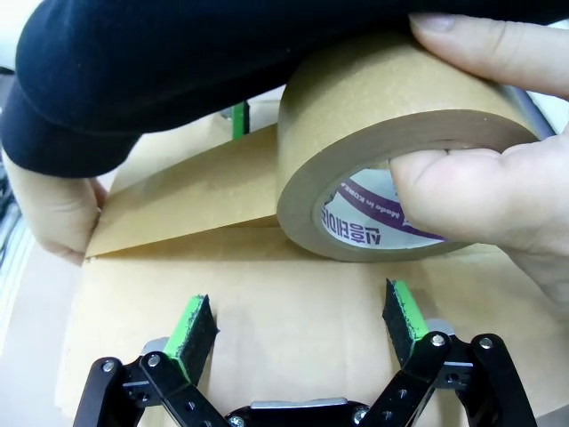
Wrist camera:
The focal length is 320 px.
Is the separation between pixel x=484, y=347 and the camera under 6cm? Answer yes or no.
no
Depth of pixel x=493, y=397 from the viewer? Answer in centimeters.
6.3cm
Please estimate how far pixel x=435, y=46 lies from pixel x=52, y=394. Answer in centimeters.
36.7cm
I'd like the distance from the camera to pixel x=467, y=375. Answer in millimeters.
82mm
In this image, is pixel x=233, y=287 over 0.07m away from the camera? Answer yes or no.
yes
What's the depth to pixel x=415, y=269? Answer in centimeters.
15.8cm
